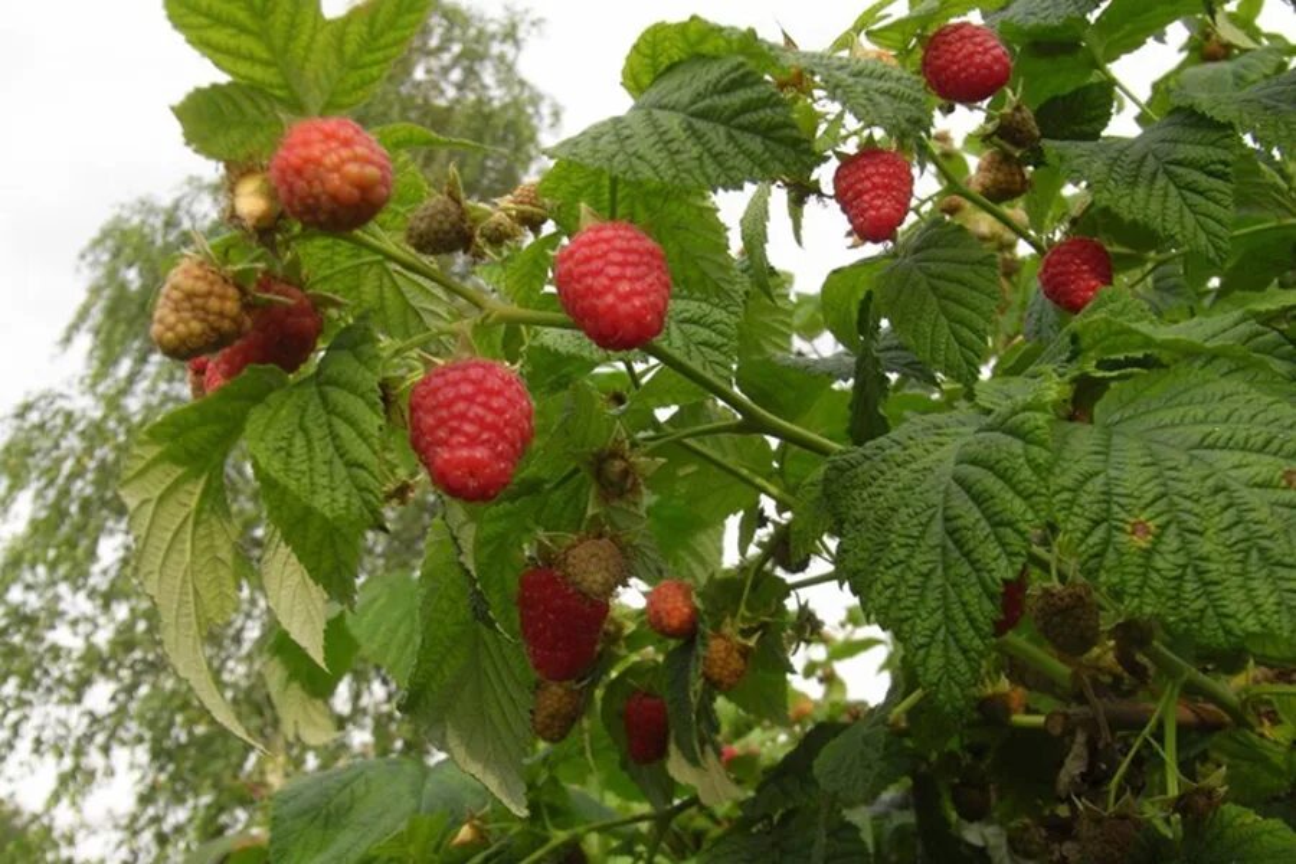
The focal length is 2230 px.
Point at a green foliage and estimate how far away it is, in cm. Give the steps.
Position in the image: (697, 130)
Edge pixels: (550, 147), (795, 121)
Apparent size = sqrt((795 - 550)^2 + (147 - 121)^2) = 246 px
Actual size ≈ 4.2 cm
Distance from the camera = focal length * actual size / apparent size = 2230 * 4.2 / 246 = 38.1 cm
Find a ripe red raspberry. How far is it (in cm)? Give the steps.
Position in the image: (471, 426)
Edge pixels: (470, 360), (471, 500)
Apparent size = sqrt((471 - 470)^2 + (500 - 360)^2) = 140 px
Actual size ≈ 2.3 cm
Distance from the camera = focal length * actual size / apparent size = 2230 * 2.3 / 140 = 36.6 cm
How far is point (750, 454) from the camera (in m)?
0.530
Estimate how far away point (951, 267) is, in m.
0.464
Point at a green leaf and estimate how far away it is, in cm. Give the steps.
Position in the image: (192, 526)
Edge pixels: (198, 402), (203, 704)
Apparent size = sqrt((203 - 198)^2 + (704 - 402)^2) = 302 px
Actual size ≈ 5.2 cm
Distance from the camera = focal length * actual size / apparent size = 2230 * 5.2 / 302 = 38.4 cm
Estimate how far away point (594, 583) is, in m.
0.424
